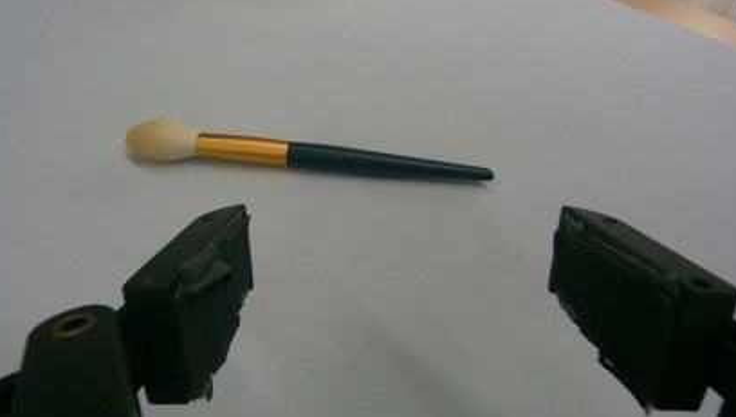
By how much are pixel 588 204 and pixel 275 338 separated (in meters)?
0.168

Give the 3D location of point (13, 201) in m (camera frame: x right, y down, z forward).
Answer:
(-0.167, -0.003, 0.182)

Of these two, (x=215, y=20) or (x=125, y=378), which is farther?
(x=215, y=20)

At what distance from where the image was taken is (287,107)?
23.1 centimetres

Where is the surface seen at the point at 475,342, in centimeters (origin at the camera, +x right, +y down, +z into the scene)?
(4.3, 5.4, 15.9)

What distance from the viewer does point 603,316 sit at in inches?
3.09

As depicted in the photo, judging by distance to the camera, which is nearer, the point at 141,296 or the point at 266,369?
the point at 141,296

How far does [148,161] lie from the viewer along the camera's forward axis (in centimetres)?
20.1

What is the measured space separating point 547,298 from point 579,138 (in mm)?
111

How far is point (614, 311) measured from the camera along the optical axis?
76 mm

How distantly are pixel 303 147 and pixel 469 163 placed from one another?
0.089 meters

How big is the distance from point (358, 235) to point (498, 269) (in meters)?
0.066

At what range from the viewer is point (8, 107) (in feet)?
0.711

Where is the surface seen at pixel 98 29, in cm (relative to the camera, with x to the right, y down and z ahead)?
(-18.3, -12.1, 26.3)

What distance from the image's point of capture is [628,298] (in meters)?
0.072

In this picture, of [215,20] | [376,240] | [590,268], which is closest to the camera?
[590,268]

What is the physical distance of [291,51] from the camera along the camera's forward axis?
0.859 feet

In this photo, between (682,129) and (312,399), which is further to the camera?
(682,129)

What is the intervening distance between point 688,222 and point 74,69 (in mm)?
359

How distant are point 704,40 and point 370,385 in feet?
1.187

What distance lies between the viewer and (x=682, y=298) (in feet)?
0.209

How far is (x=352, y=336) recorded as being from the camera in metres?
0.156

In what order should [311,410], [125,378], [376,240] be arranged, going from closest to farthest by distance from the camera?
[125,378] < [311,410] < [376,240]
